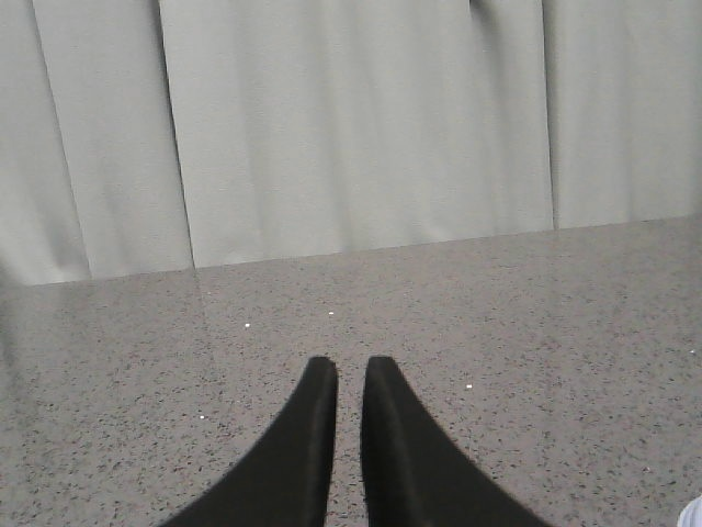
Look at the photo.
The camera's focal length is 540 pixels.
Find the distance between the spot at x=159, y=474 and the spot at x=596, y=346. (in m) 0.284
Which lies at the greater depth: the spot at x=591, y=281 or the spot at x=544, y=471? spot at x=591, y=281
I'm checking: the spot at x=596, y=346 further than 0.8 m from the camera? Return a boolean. False
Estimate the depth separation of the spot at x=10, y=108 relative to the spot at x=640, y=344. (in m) 0.207
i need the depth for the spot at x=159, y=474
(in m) 0.284
